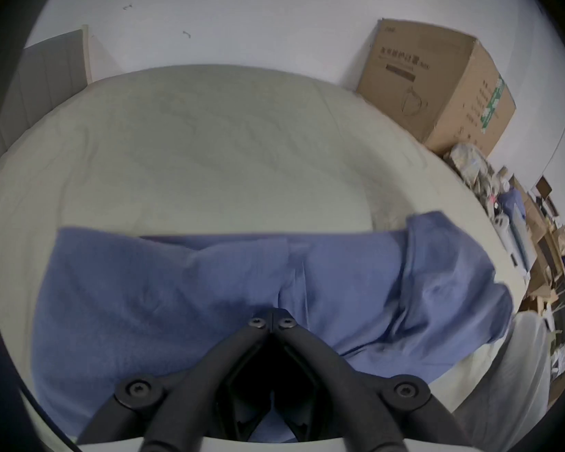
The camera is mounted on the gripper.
### Which is more close to camera, the surface at (282, 228) or the surface at (228, 70)?
the surface at (282, 228)

### Determine whether the surface at (143, 216) is located at a distance greater than 300 millimetres from the camera.
nope

### Find the distance between the surface at (240, 139) and the camera. Use mm. No need to be exact. Write numbers in words.
two hundred forty-seven millimetres

### What's the depth to the surface at (315, 272) in mm? No need to be exact. Write numbers in words.
one hundred thirty-eight millimetres

### What is the depth value of the surface at (180, 119) in mm? No need to be exact. Write numbers in words.
two hundred fifty-five millimetres

### Range to the surface at (154, 133) in mm? No need to be exact. Write numbers in words.
two hundred twenty-one millimetres

### How much distance lies between the surface at (143, 216) and the surface at (240, 139), point to point in mm? No need to be exact. Write numbers in words.
one hundred sixty-seven millimetres

